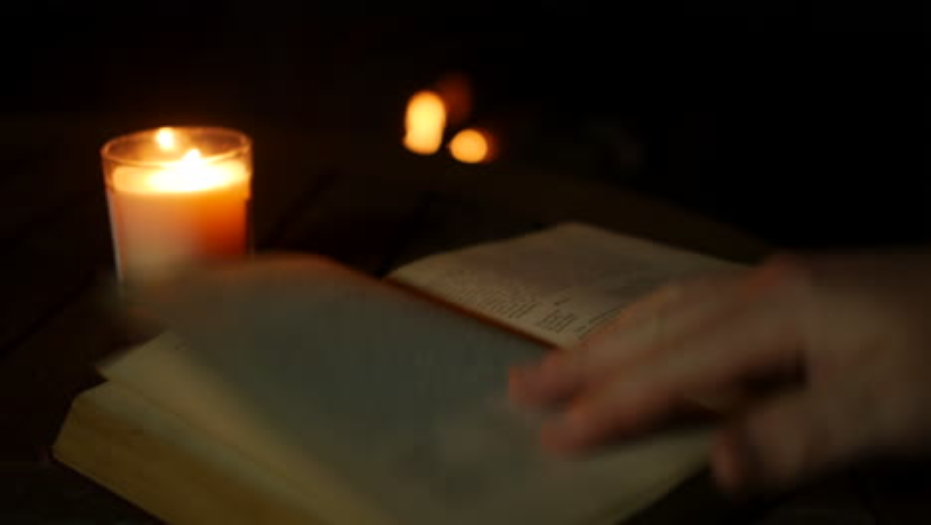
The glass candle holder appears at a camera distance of 69 centimeters.
